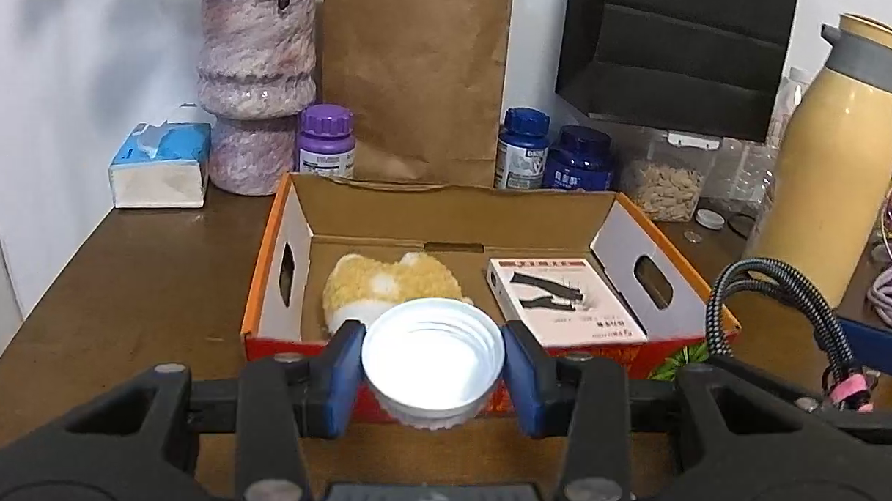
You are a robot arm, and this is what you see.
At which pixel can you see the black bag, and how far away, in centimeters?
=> (682, 4), 52.5 centimeters
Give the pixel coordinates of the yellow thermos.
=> (835, 165)
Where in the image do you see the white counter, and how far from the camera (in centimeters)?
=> Not in view
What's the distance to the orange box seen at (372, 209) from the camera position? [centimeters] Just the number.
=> 50.2
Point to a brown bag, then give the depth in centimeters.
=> (418, 74), 57.3 centimeters
